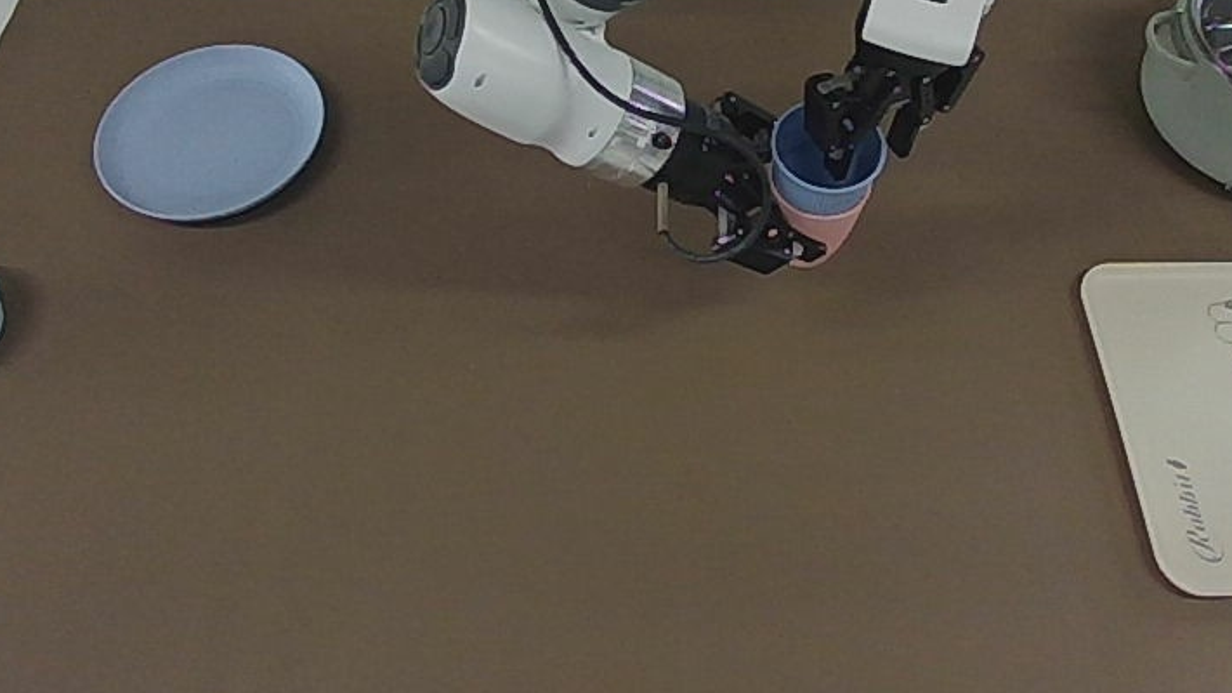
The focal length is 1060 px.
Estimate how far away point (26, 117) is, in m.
1.11
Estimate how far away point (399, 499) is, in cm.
88.6
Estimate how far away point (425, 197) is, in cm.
106.6
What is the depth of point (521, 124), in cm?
70.0
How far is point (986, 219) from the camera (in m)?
1.06
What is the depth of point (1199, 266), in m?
1.02
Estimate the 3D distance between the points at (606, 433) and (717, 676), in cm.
21.6
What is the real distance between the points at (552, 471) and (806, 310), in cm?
27.7
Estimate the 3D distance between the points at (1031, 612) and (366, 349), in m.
0.61
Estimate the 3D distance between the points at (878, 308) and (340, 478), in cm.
50.2
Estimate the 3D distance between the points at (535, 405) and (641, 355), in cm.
10.5
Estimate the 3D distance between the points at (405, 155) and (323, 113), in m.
0.10
